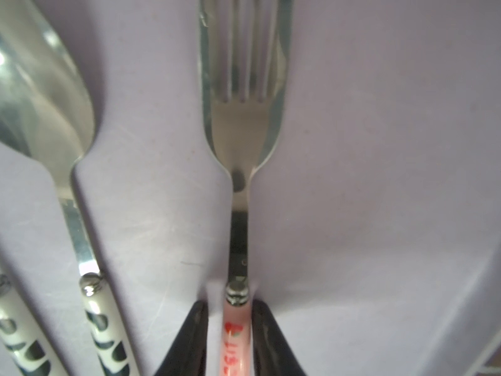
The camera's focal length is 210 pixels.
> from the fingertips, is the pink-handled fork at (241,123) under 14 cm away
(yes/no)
yes
